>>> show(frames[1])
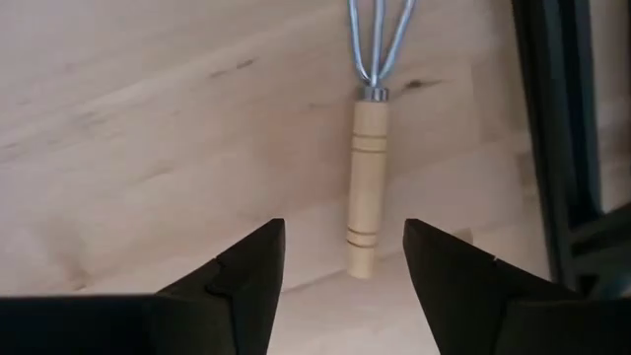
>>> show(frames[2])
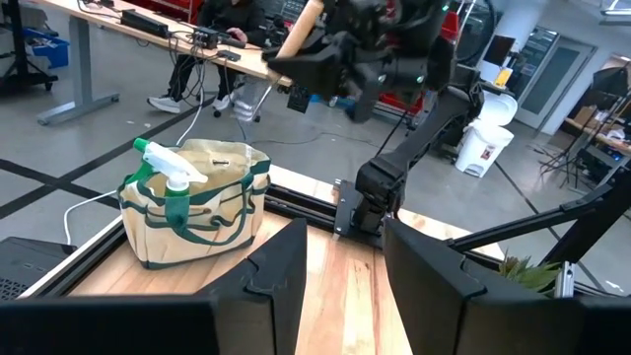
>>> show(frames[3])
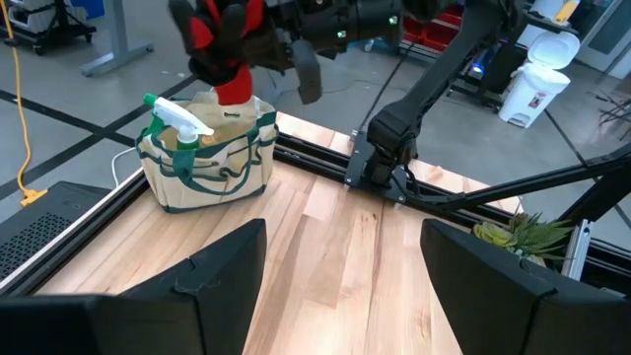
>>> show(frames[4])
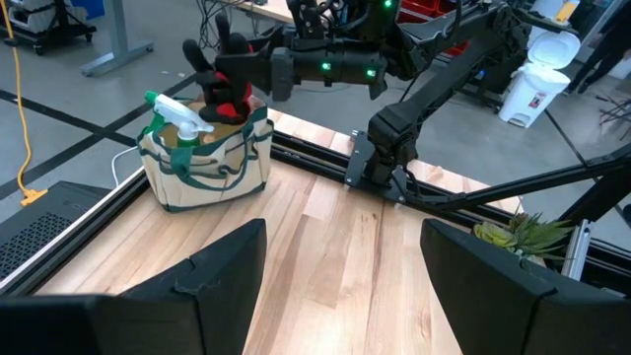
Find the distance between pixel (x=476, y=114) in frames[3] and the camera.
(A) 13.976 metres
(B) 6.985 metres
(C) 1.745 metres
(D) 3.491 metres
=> D
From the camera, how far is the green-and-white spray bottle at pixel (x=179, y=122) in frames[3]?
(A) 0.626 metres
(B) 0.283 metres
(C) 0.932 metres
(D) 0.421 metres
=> D
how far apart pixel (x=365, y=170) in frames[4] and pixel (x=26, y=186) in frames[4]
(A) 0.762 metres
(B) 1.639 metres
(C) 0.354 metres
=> B
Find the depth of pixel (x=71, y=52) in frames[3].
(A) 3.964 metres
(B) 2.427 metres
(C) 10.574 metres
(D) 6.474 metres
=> B
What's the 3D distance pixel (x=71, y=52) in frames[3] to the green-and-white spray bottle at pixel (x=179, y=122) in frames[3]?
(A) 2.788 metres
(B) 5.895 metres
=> A
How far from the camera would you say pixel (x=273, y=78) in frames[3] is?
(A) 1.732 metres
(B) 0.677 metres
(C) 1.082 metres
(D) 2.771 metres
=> D
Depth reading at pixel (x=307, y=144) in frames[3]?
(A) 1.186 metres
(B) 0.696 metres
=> B
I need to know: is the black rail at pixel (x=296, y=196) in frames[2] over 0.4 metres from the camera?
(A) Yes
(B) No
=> A
